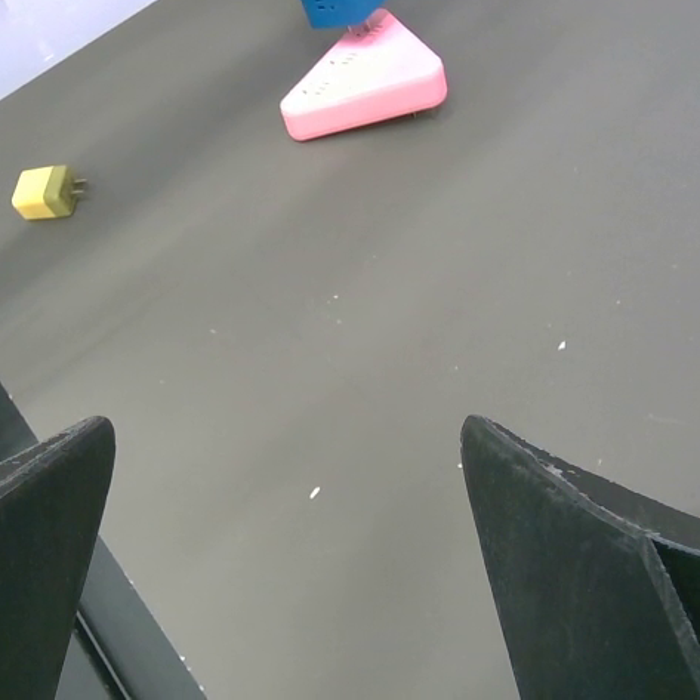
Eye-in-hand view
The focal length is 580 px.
<question>Which direction in the picture, right or left, would the yellow charger block at <46, 190> travel if it were pushed directly away from the gripper?</question>
<answer>Left.</answer>
<question>Would lifting the yellow charger block at <46, 190> straight up in the picture leave it on the right side of the image?</question>
<answer>No.</answer>
